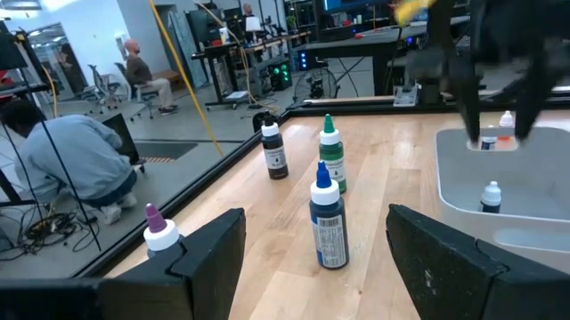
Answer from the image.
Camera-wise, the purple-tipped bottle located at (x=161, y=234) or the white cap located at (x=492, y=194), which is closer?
The purple-tipped bottle

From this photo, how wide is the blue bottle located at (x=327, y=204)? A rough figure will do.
34 millimeters

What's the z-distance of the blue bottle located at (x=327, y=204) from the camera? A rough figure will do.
273 millimeters

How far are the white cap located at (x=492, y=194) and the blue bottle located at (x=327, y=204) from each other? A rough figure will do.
187 millimeters

